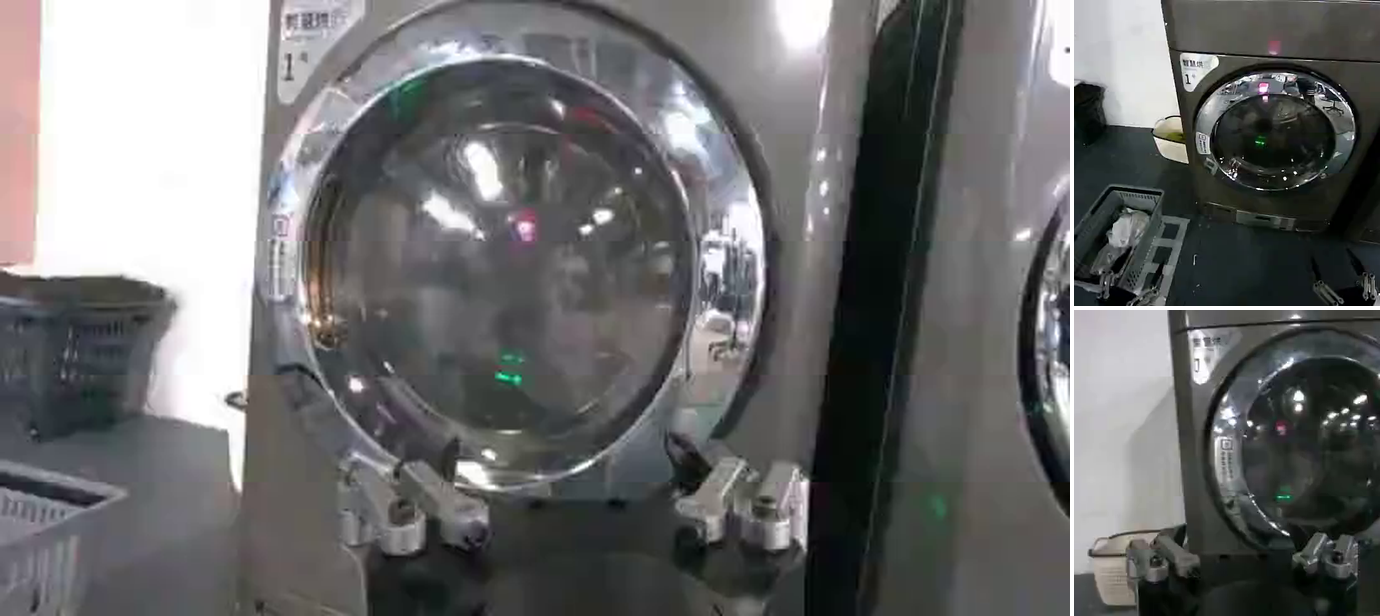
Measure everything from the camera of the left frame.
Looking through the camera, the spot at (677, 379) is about 23.6 in away.
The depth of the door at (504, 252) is 26.7 in.
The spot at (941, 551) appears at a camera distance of 22.8 in.
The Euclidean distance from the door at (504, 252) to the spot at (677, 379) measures 10.0 in.
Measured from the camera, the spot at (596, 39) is 23.1 in away.
